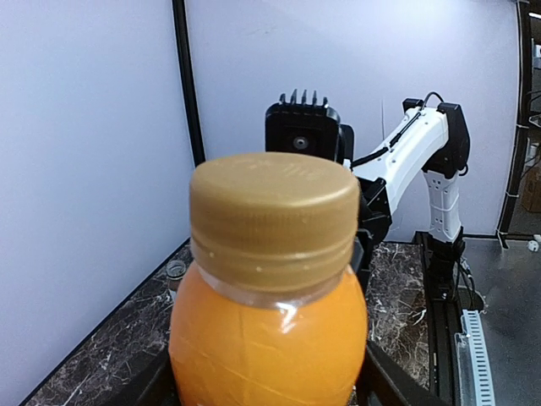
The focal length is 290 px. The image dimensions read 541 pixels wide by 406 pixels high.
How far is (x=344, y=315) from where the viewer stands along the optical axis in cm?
6.5

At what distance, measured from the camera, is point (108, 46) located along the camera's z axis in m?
0.583

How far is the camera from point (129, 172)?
2.333 feet

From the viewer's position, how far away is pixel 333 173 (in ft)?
0.212

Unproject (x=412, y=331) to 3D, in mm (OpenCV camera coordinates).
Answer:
(300, 256, 495)

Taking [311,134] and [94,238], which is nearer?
[311,134]

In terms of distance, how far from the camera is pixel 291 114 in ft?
0.444

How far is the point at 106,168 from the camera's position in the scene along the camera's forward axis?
63.6 centimetres

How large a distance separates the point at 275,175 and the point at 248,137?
0.882m

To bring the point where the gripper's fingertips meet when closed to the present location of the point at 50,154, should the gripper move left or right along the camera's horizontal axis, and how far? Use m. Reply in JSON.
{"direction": "left", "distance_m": 0.448}

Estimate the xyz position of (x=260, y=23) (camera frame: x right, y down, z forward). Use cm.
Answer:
(-0.8, -53.0, 74.1)

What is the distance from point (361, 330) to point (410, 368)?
0.078 ft

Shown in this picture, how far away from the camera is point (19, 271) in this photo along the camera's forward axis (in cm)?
42.2

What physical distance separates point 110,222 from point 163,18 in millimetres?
637

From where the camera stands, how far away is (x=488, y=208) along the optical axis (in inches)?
27.87

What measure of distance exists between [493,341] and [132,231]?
899 mm

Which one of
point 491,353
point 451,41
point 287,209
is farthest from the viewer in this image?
point 451,41

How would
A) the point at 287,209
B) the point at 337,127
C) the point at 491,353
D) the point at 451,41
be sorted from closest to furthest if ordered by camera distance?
the point at 287,209 → the point at 337,127 → the point at 491,353 → the point at 451,41

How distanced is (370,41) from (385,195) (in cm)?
58.6

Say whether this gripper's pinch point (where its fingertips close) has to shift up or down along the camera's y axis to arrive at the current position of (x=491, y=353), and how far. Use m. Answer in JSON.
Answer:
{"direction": "down", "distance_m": 0.234}

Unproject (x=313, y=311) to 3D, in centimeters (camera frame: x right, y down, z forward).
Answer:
(1.1, 2.4, 6.0)

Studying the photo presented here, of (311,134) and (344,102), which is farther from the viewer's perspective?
(344,102)

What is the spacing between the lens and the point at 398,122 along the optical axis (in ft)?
2.382

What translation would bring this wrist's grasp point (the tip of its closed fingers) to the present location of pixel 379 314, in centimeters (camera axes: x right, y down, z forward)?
(24.6, 18.1, 46.2)

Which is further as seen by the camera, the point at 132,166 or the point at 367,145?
the point at 367,145

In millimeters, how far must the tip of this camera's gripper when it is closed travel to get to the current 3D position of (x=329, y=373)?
37

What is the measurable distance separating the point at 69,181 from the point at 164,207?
1.124ft
